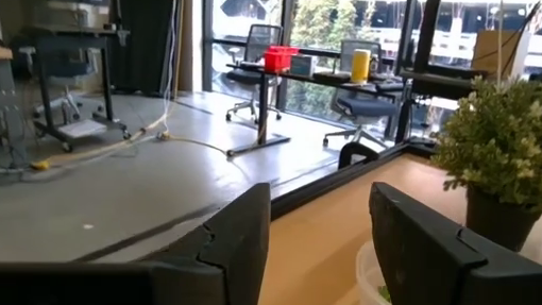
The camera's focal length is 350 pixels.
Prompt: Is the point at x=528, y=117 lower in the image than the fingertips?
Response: No.

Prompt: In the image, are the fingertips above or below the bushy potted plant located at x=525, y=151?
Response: In the image, the fingertips are below the bushy potted plant located at x=525, y=151.

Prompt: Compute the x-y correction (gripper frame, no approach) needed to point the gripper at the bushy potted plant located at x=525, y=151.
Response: It's 220 mm right and 69 mm down in the gripper's frame.

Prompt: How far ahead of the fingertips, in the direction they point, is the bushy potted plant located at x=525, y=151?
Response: 216 mm along the approach axis.

